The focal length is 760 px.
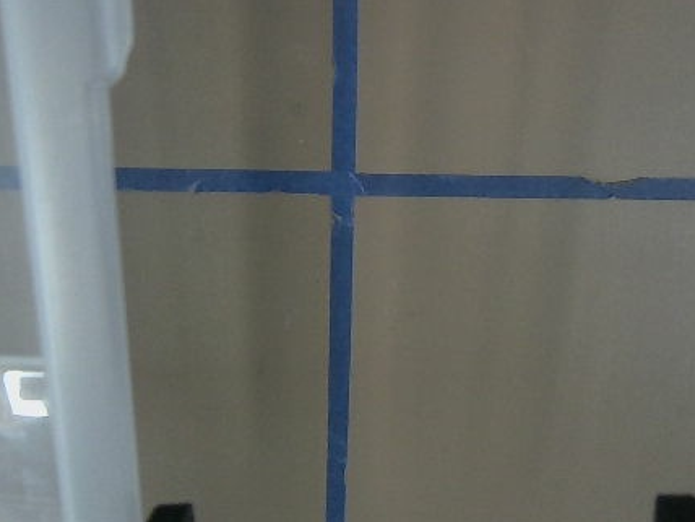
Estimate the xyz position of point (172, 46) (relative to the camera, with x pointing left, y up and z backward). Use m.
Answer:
(0.068, 0.083, -0.293)

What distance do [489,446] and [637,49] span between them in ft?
0.636

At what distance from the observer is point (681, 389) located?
357mm

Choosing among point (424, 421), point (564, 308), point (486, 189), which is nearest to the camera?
point (486, 189)

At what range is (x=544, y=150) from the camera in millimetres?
311

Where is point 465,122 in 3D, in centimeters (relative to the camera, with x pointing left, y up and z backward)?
(-4.8, 5.6, -30.6)

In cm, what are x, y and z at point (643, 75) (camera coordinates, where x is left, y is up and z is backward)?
(-11.9, 7.5, -30.0)

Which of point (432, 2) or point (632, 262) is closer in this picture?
point (432, 2)

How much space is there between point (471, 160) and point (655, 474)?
0.191 metres

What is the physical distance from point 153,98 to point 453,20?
0.401 feet

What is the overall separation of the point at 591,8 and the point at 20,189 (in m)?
0.241

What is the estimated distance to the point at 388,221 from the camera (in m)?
0.323

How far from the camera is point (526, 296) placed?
0.337 metres

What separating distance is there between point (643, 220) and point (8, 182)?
0.879ft

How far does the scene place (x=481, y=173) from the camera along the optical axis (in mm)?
315

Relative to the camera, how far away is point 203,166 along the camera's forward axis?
31.2cm

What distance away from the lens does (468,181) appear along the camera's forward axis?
316mm

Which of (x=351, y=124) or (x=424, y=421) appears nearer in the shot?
(x=351, y=124)

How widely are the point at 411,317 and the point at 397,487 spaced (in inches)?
3.69

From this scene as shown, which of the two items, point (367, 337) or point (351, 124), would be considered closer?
point (351, 124)

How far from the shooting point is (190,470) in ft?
1.216

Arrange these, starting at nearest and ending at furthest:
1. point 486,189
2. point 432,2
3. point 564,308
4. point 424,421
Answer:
point 432,2 < point 486,189 < point 564,308 < point 424,421

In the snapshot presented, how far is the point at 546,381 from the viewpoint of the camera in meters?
0.354
